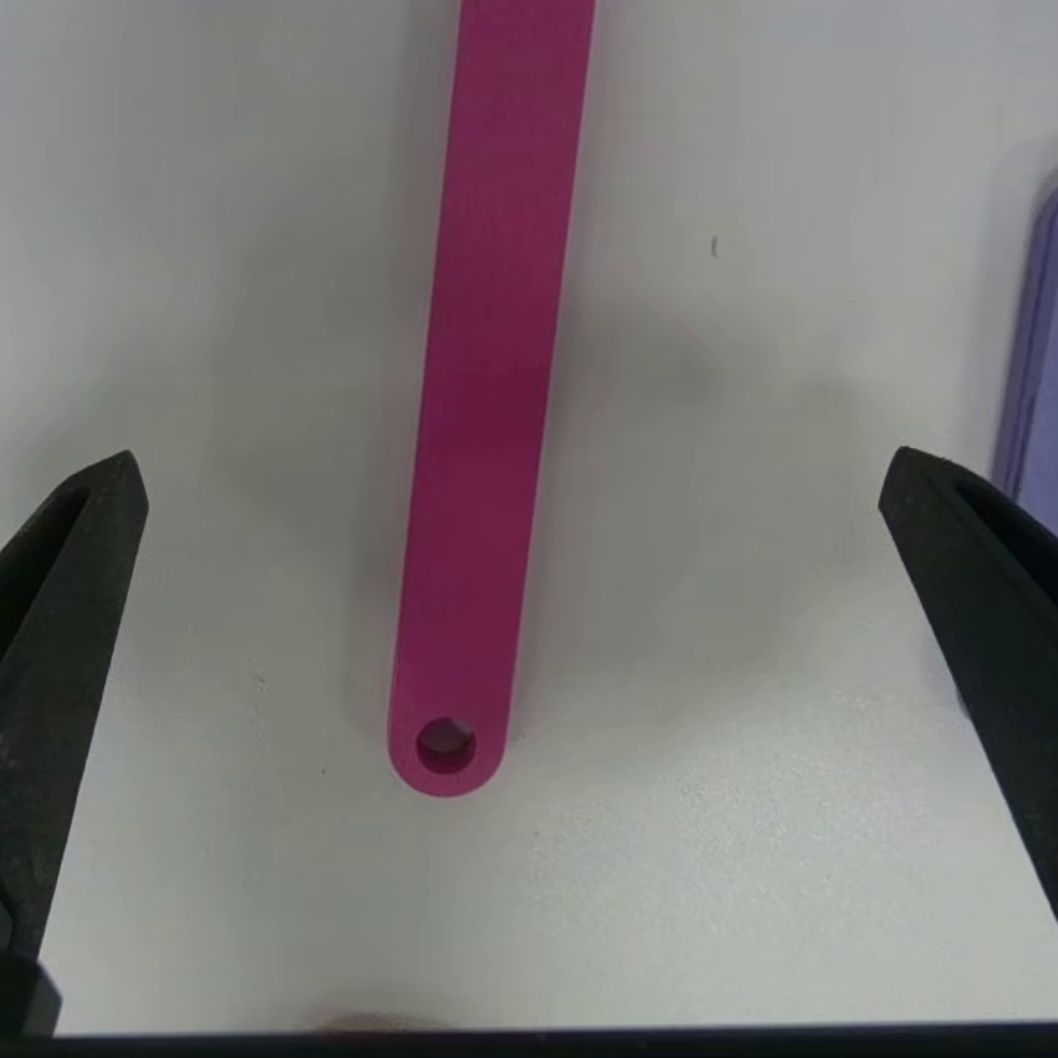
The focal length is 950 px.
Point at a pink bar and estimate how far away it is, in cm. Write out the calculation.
Pixel: (520, 71)
Endpoints: (424, 387), (546, 401)
Size in the image = √((546 - 424)² + (401 - 387)²) = 123 px
Actual size ≈ 1.7 cm
Distance = focal length × actual size / size in the image = 950 × 1.7 / 123 = 13.1 cm
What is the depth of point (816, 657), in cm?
15.2
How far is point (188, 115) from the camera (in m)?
0.135
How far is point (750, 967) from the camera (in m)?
0.160
